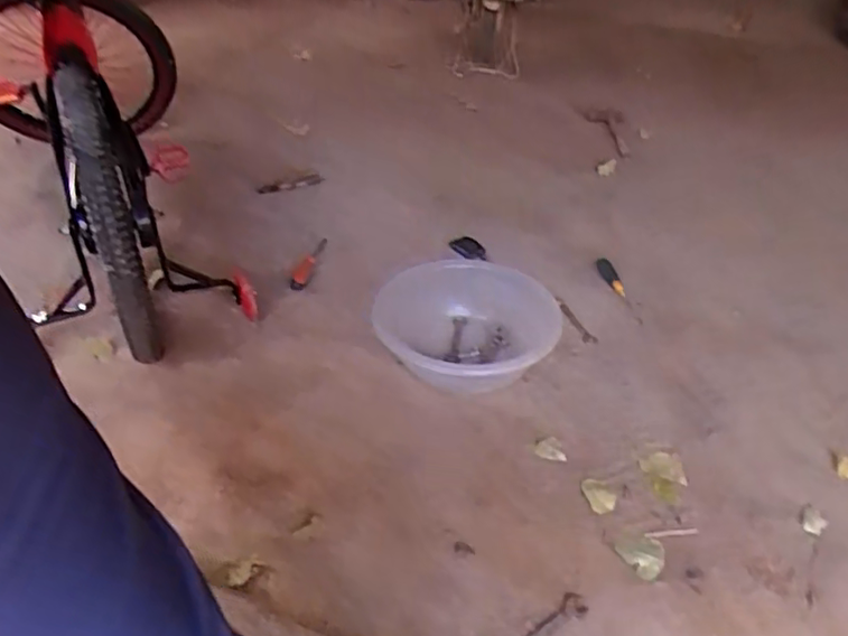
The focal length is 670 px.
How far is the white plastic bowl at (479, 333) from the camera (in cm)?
134.7
